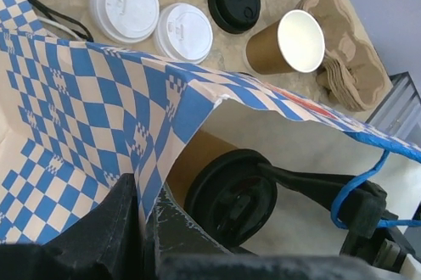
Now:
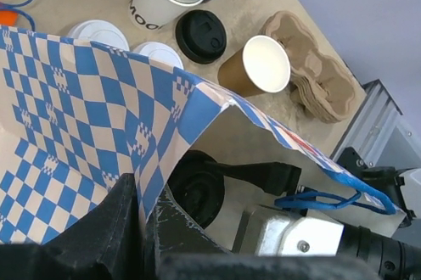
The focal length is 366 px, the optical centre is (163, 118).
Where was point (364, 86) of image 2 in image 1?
[391, 77]
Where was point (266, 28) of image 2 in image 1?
[304, 3]
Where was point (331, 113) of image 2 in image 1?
[357, 101]
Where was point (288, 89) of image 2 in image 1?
[316, 71]
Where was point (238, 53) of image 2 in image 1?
[272, 27]
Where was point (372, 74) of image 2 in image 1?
[402, 65]
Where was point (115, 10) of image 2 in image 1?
out of view
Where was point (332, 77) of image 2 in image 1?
[363, 64]
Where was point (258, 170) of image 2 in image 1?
moved
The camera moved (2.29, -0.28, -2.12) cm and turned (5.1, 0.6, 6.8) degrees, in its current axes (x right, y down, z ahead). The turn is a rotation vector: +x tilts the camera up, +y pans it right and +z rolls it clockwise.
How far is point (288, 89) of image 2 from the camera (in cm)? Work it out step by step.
Same point in image 1: (316, 71)
Lens distortion: small
Corrected for the turn = (316, 71) rotated by (-5.1, -0.6, -6.8) degrees = (305, 87)
Disparity in x = 305 - 288 = 17 px
Pixels from centre = 305 - 163 = 142 px
Depth = (focal length * move right - pixels from centre * move ahead) / disparity = (366 * 2.29 - 142 * (-2.12)) / 17 = (838.14 - (-301.04)) / 17 = 1139.18 / 17 = 67.0 cm
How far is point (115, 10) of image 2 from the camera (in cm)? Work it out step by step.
Same point in image 1: out of view, so can't triangulate
Depth ~ 54.3 cm
